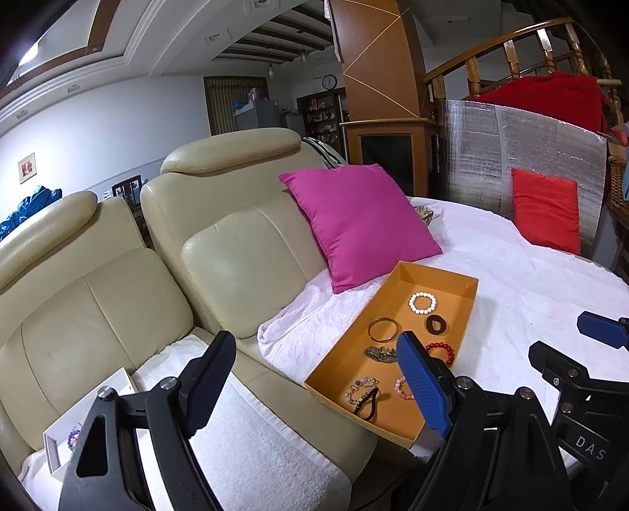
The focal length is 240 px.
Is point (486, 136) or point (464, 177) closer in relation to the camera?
point (486, 136)

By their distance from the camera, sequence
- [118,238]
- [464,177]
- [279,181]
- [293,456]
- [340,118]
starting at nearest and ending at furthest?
[293,456] → [118,238] → [279,181] → [464,177] → [340,118]

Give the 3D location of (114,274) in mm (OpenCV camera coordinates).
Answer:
(-516, 13, 466)

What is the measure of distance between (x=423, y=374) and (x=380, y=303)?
0.44 metres

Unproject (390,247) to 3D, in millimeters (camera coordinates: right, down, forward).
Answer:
(200, -60, 607)

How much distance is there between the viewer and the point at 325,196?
611 mm

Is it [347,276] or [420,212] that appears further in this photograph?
[420,212]

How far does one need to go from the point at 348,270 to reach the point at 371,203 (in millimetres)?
197

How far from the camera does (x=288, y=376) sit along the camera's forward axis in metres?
0.47

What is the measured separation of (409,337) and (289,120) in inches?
204.97

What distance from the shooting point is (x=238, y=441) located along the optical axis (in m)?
0.29

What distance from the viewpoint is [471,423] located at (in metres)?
0.05

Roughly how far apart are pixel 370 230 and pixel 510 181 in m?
0.98

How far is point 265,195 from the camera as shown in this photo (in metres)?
0.70

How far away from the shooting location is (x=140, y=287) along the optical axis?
1.645 ft

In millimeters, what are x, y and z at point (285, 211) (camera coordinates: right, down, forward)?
(-78, -162, 651)

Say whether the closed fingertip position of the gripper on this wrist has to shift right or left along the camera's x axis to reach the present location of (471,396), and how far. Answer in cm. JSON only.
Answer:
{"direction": "right", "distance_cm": 5.7}

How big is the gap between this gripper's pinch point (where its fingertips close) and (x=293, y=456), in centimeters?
27.7

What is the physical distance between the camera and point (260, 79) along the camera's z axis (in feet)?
12.96

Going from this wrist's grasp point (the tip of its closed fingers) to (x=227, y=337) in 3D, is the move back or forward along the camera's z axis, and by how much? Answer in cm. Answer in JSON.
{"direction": "back", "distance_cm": 2.0}

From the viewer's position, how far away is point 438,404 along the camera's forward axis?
69mm

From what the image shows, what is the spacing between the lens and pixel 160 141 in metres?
2.90

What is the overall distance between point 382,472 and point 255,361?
38.2 cm

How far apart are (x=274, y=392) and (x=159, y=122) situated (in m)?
4.28

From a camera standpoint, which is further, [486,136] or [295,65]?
[295,65]

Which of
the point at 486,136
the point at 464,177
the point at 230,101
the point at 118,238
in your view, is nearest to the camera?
the point at 118,238

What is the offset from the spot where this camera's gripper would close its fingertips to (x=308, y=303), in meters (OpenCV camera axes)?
(-0.014, 0.047, 0.449)
